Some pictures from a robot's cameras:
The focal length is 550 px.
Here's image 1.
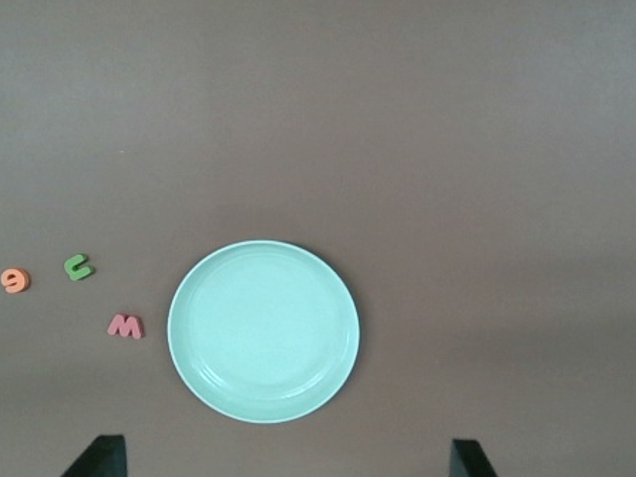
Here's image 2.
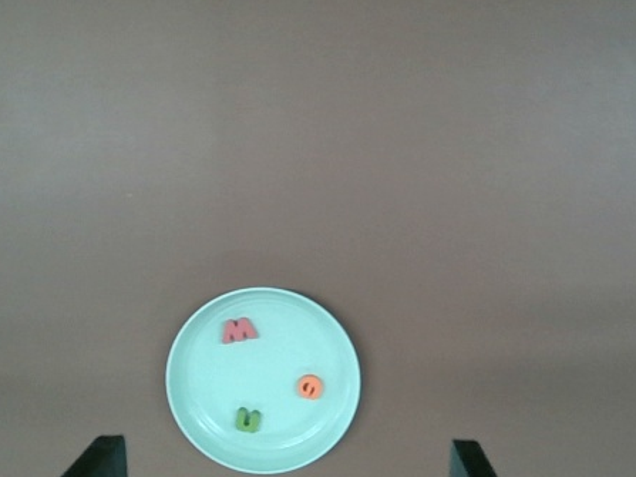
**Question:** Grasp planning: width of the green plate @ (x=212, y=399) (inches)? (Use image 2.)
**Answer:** Maybe 7.9 inches.

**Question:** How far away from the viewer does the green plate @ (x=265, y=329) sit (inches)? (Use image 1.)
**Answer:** I'd estimate 23.2 inches.

